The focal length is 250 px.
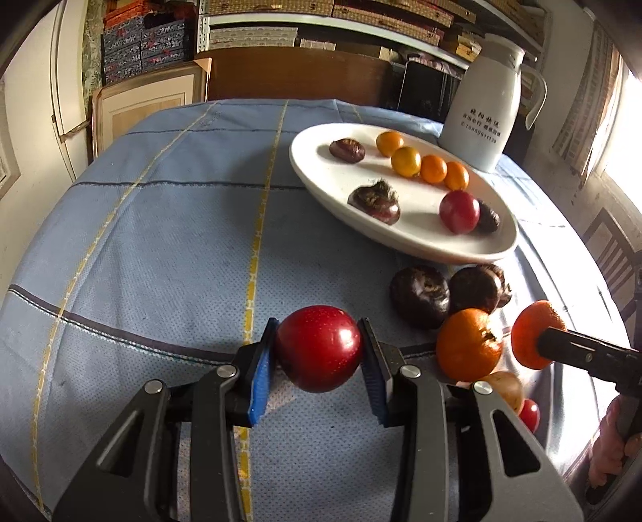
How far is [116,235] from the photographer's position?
0.164 metres

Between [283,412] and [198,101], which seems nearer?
[283,412]

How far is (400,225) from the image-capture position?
7.99 inches

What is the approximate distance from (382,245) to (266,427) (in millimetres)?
157

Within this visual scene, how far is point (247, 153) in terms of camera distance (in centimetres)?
27.5

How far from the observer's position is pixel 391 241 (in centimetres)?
15.7

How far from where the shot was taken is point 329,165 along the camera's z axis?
0.257m

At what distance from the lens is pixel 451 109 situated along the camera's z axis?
0.380 meters

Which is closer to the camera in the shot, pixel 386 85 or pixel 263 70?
pixel 263 70

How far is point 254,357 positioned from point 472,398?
82 millimetres

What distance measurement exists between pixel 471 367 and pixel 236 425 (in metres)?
0.119

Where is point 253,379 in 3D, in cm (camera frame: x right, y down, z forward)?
(-2.2, 3.9, 7.6)

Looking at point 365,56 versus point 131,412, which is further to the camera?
point 365,56

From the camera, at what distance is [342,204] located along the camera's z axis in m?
0.160

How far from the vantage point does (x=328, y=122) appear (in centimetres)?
40.3

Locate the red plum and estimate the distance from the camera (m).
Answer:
(318, 348), 0.092 m

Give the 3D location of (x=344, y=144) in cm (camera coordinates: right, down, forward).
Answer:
(3.1, -13.8, 25.9)

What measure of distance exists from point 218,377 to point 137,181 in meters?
0.261
